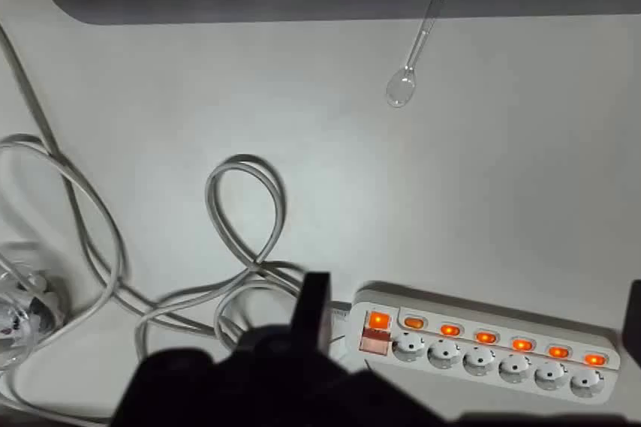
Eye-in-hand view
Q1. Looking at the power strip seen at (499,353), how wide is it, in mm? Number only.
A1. 92

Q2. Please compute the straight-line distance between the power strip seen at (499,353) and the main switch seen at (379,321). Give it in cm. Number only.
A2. 14.3

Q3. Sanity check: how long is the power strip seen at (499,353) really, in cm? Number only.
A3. 31.9

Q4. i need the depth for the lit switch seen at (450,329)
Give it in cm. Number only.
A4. 63.1

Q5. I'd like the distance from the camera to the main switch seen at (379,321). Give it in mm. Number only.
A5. 634

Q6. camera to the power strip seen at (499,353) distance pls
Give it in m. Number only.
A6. 0.636

